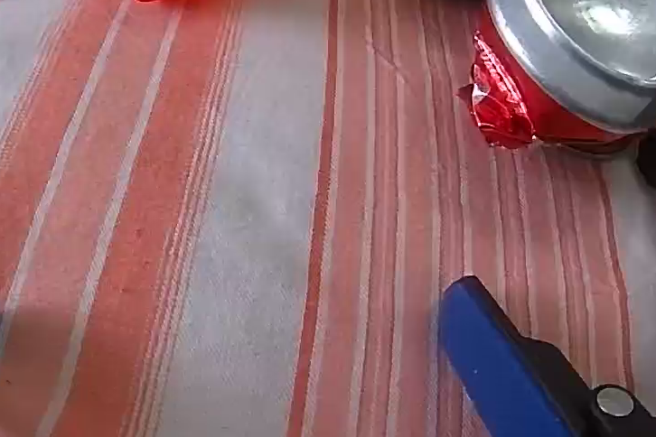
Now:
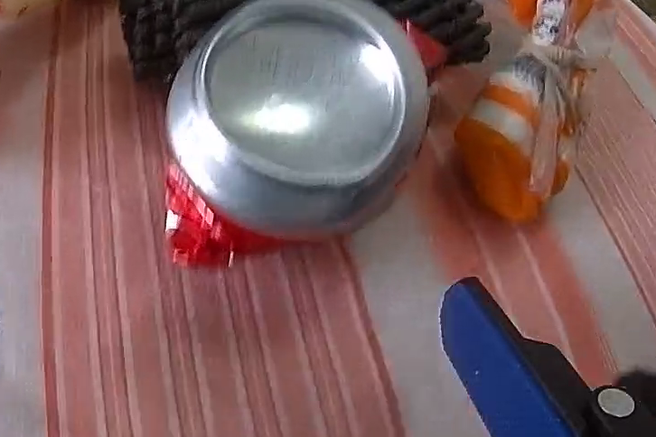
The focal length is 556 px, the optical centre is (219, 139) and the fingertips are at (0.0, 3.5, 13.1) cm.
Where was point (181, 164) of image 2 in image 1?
[500, 38]
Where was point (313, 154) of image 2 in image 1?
[618, 55]
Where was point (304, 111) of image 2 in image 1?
[612, 16]
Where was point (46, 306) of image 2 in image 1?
[323, 163]
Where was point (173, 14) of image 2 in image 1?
out of view
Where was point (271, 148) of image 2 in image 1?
[584, 39]
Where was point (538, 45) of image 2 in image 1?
out of view
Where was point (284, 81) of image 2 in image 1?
out of view
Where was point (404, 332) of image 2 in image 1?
[639, 264]
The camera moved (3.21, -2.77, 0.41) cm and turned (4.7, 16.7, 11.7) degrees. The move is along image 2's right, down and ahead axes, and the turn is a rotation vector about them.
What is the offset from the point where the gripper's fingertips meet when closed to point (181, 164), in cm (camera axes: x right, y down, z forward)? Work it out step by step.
Match in image 1: (500, 38)
Lens distortion: too large to triangulate
Depth by eye ≈ 12.2 cm
Right of the camera = (x - centre x) * depth / focal length = (181 - 219) * 12.2 / 556 = -0.8 cm
Down from the camera = (y - centre y) * depth / focal length = (164 - 139) * 12.2 / 556 = 0.5 cm
From the fingertips = (right, down, depth) - fingertips = (-0.8, 0.5, 12.2) - (0.0, 3.5, 13.1) = (-0.8, -3.0, -0.9) cm
Would closing now pinch that exact spot? no
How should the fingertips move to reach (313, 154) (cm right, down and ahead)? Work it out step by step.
Match in image 1: (618, 55)
Lens distortion: too large to triangulate
Depth by eye ≈ 11.8 cm
Right of the camera = (x - centre x) * depth / focal length = (313 - 219) * 11.8 / 556 = 2.0 cm
Down from the camera = (y - centre y) * depth / focal length = (154 - 139) * 11.8 / 556 = 0.3 cm
From the fingertips = (right, down, depth) - fingertips = (2.0, 0.3, 11.8) - (0.0, 3.5, 13.1) = (2.0, -3.2, -1.3) cm
Would closing now pinch that exact spot? no
